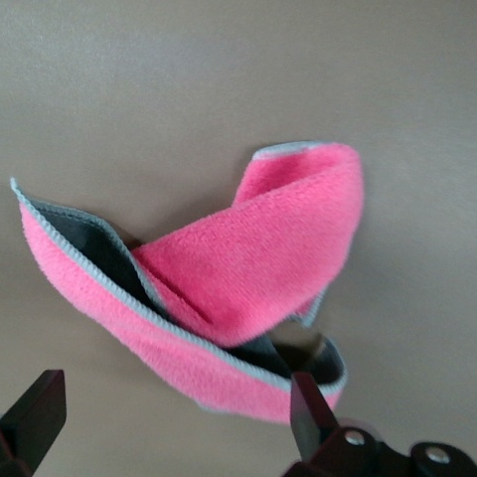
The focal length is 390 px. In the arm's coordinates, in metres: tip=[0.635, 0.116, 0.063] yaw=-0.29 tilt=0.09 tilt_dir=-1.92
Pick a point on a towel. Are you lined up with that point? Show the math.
Towel: at (195, 300)
Going straight down, the gripper lands at: (184, 357)
Error right in the picture ≈ 0.005 m
Error up in the picture ≈ 0.022 m
Picture right, in the arm's axes = (cos(yaw), sin(yaw)) = (cos(-0.29), sin(-0.29)) = (0.958, -0.286)
Picture up, in the arm's axes = (-sin(yaw), cos(yaw)) = (0.286, 0.958)
Move = error right × picture right + error up × picture up = 0.005 × (0.958, -0.286) + 0.022 × (0.286, 0.958) = (0.011, 0.020) m
Goal = tip + move = (0.635, 0.116) + (0.011, 0.020) = (0.646, 0.136) m
Distance to move = √(0.011² + 0.020²) = 0.023 m
Lined up (within 0.02 m)? 0.023 ≥ 0.02, so no
